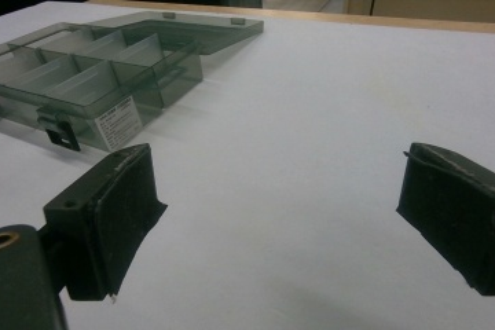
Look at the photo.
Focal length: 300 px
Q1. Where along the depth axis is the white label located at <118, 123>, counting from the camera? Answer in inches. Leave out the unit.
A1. 8.5

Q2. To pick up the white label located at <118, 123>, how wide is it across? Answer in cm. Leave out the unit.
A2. 3.2

